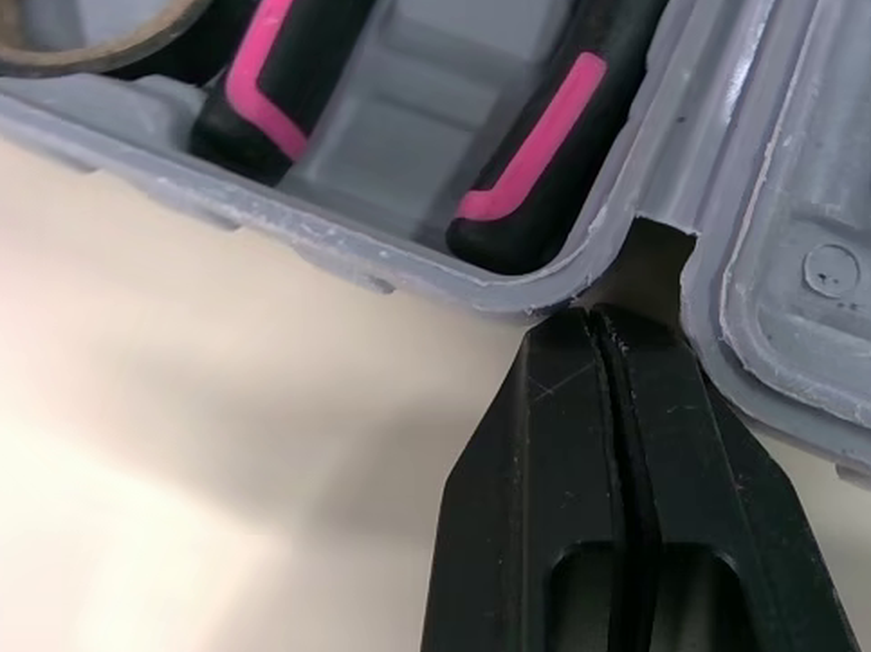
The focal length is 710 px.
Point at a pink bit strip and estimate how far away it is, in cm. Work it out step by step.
Pixel: (493, 204)
Endpoints: (477, 220), (605, 62)
Apparent size = √((605 − 477)² + (220 − 62)²) = 203 px
Real size ≈ 2.7 cm
Distance = focal length × real size / apparent size = 710 × 2.7 / 203 = 9.4 cm
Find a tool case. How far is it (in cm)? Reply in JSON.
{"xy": [861, 123], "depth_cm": 10.0}
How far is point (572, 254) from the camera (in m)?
0.08
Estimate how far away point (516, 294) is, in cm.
8.4
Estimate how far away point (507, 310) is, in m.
0.09
